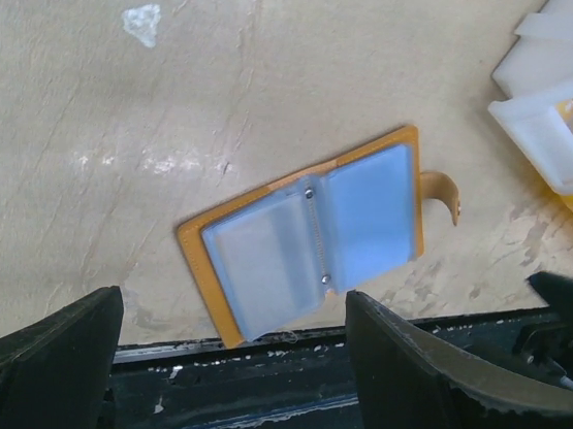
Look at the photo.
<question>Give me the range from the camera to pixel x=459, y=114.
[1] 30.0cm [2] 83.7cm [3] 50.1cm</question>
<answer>[1]</answer>
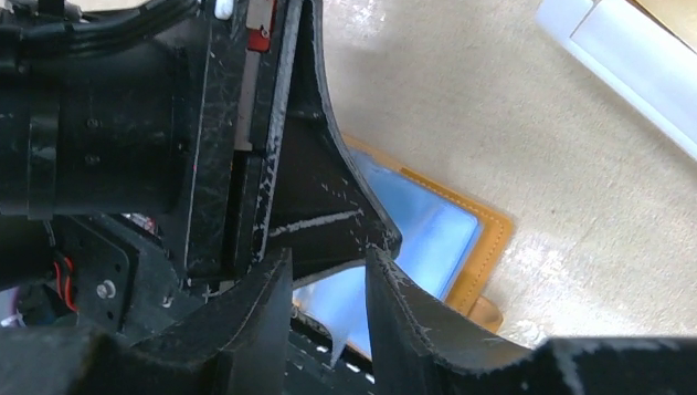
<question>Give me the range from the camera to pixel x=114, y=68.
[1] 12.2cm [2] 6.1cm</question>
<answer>[1]</answer>
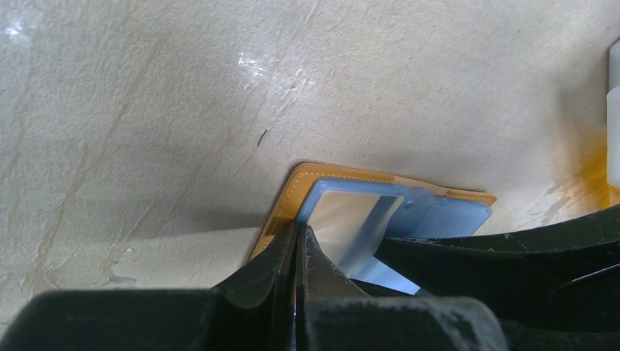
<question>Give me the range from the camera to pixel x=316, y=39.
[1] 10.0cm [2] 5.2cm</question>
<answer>[1]</answer>
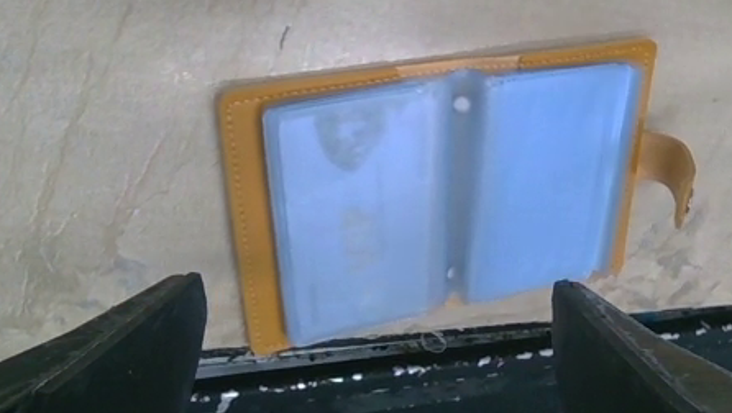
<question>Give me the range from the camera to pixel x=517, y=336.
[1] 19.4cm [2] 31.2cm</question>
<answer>[2]</answer>
